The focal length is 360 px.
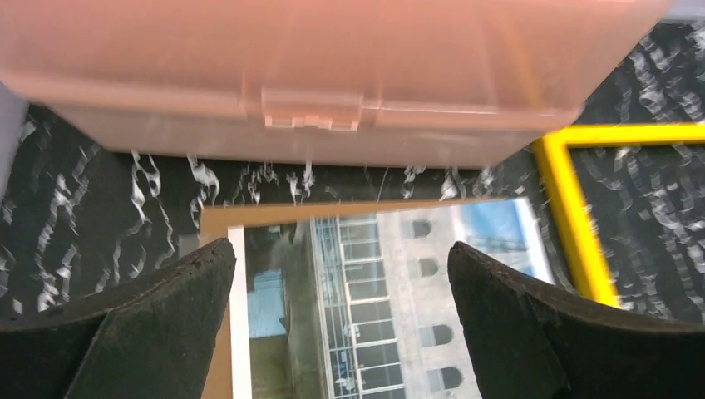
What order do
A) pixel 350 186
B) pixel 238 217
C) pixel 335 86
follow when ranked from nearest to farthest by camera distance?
pixel 335 86 → pixel 238 217 → pixel 350 186

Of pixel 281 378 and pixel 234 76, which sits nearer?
pixel 234 76

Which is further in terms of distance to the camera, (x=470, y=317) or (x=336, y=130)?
(x=336, y=130)

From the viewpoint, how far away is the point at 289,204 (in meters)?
0.345

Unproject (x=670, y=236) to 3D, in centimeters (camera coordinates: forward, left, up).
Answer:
(38.2, -35.0, -3.6)

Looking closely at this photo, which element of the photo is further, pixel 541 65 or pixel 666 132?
pixel 666 132

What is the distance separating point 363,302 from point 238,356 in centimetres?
11.4

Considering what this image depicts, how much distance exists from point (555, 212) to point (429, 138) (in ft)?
0.584

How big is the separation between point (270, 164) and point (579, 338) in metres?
0.320

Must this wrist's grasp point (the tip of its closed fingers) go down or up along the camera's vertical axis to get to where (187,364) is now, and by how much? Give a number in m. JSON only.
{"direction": "down", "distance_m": 0.030}

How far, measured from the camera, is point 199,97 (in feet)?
0.808

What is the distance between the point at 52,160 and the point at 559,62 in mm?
431

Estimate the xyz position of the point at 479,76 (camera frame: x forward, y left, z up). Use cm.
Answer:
(23.9, -8.9, 8.4)

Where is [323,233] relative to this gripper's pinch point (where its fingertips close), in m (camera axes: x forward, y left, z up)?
(0.186, 0.018, -0.010)

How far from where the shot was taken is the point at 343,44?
21.1cm

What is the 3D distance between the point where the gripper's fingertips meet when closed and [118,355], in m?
0.089

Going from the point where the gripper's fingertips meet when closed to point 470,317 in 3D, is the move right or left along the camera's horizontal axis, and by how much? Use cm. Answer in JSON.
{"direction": "right", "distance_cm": 4.5}

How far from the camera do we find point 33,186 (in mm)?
324

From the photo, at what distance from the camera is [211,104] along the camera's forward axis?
0.249m

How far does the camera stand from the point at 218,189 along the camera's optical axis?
343 mm

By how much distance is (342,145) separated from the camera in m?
0.314

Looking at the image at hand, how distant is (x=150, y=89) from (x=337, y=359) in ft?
0.818

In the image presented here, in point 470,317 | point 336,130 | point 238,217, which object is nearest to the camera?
point 470,317

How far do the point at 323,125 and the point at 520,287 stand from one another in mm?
194

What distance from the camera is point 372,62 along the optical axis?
0.735 ft

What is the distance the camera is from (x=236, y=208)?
33.7 cm

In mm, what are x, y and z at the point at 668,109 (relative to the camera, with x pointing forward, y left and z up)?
(448, -407, 118)
